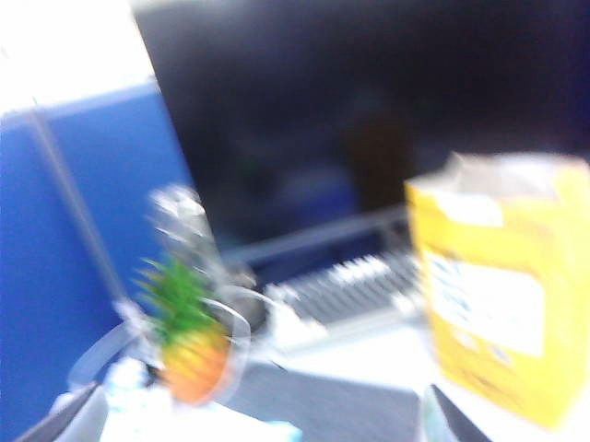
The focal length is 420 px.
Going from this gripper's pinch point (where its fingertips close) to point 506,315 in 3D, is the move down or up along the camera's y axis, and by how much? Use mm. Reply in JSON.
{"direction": "down", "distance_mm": 54}

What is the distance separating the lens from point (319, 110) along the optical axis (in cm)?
55.3

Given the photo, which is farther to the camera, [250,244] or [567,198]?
[250,244]

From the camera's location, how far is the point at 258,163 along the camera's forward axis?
0.569 meters

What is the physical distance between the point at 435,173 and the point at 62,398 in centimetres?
60.2

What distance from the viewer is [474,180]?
0.455 metres

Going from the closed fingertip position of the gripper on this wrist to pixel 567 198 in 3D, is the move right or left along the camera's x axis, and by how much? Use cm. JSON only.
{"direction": "right", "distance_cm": 22.9}

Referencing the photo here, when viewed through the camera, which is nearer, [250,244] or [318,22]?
[318,22]

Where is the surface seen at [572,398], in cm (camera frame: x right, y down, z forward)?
(28.8, 18.9, 44.8)

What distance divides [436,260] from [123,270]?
0.588 meters

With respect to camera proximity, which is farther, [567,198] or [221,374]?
[221,374]

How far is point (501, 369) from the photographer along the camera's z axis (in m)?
0.455

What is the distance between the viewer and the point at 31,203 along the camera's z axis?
61.7 cm

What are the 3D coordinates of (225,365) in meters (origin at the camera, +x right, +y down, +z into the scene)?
(-0.113, 0.209, 0.612)

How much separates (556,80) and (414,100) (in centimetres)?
20.4

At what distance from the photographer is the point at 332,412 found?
0.513 m

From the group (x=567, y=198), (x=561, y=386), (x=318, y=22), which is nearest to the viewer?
(x=567, y=198)

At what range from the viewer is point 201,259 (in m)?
0.646

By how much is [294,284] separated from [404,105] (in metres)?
0.358

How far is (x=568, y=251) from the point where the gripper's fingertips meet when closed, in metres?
0.357

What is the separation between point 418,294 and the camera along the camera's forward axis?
66.4 cm

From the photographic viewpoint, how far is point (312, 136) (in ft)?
1.855

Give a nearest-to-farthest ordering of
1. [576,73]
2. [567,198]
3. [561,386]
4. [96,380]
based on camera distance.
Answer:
1. [567,198]
2. [561,386]
3. [576,73]
4. [96,380]

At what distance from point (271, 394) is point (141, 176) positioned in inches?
17.07

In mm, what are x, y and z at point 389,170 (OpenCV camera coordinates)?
(124, -74, 601)

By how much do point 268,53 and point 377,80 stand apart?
0.475 feet

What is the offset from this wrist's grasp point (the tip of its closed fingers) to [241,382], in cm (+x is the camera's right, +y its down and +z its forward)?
(-7.7, 18.9, 49.9)
